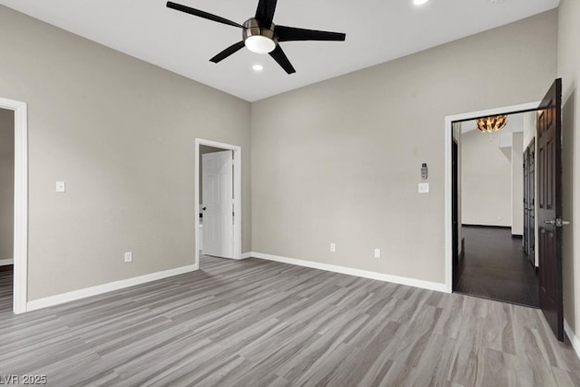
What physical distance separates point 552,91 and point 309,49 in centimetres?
270

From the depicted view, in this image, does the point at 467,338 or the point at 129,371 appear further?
the point at 467,338

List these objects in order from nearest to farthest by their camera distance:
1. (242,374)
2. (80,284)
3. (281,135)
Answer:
(242,374) → (80,284) → (281,135)

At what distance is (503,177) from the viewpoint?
10791mm

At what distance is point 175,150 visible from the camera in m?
4.57

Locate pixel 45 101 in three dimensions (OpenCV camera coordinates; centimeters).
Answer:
(-282, -106, 323)

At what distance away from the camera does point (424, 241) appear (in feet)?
12.6

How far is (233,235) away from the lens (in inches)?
224

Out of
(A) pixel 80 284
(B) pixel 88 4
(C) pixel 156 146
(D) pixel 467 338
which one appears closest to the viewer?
(D) pixel 467 338

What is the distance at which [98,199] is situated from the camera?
12.1 feet

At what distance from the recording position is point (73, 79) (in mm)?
3458

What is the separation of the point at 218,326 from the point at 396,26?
3.87 metres

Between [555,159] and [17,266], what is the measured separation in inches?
211

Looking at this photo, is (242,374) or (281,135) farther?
(281,135)

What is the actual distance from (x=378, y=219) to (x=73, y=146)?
13.8ft

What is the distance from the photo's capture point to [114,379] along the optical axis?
1940mm

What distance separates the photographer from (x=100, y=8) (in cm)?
302

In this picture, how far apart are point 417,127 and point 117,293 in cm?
463

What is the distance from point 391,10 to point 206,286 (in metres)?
4.13

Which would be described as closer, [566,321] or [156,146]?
[566,321]

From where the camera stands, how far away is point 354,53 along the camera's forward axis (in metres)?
3.98

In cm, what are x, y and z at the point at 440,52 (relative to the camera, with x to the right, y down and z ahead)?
(201, -188, 377)

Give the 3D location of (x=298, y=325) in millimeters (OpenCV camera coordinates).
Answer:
(81, 1303, 2764)
